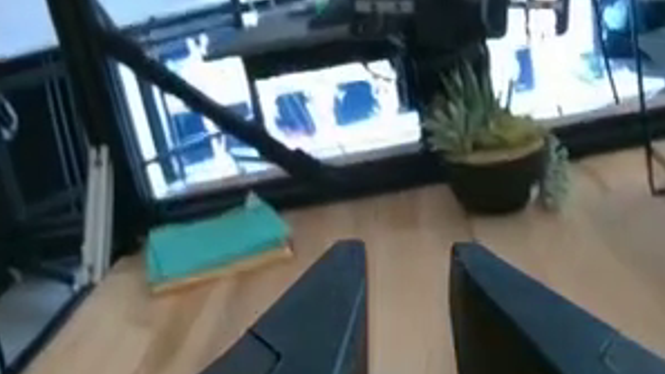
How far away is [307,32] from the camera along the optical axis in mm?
1132

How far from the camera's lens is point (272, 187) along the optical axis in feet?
2.68

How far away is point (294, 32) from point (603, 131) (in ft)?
1.78

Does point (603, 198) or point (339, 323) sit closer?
point (339, 323)

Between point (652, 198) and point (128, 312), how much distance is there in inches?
18.15

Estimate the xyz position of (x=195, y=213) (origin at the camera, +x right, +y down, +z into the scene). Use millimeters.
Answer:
(-148, 28, 798)

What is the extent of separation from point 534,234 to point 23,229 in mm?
601

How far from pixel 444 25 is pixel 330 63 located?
0.58m

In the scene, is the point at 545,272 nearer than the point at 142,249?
Yes

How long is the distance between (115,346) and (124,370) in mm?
47

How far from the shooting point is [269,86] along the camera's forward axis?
3.796ft

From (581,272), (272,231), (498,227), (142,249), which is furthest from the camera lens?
(142,249)

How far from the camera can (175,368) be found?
523 mm

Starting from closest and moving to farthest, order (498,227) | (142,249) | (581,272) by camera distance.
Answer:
(581,272), (498,227), (142,249)

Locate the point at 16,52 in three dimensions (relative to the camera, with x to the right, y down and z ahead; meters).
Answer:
(-1.210, -0.517, 2.778)

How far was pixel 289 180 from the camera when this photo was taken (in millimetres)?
818

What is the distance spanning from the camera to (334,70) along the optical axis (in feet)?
3.74

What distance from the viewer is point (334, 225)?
0.72 meters

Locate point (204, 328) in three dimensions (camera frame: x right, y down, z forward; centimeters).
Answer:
(-9.9, 10.9, 57.4)

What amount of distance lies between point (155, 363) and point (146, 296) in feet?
0.42

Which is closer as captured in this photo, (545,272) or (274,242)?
(545,272)

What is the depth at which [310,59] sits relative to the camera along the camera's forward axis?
113.0 centimetres

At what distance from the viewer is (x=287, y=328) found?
0.08 metres
